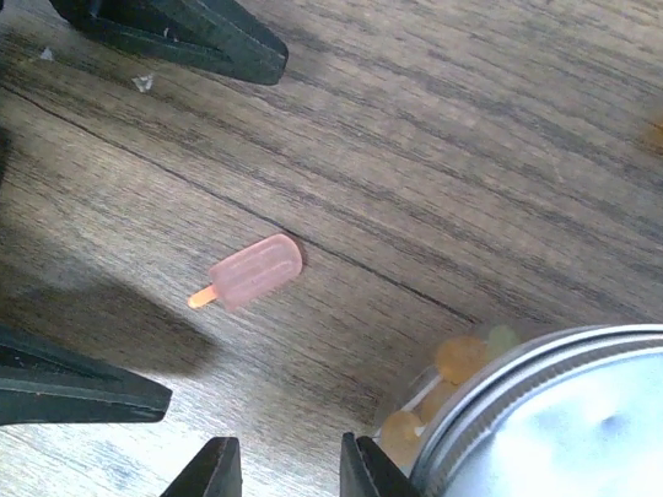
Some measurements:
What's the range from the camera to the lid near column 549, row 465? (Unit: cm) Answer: approximately 7.8 cm
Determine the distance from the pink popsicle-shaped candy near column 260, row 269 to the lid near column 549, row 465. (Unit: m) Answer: approximately 0.091 m
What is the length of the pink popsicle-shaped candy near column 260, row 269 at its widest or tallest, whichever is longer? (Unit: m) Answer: approximately 0.037 m
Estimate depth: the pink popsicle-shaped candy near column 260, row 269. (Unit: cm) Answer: approximately 14.5 cm
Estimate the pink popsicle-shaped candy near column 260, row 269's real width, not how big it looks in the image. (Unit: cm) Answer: approximately 1.4 cm
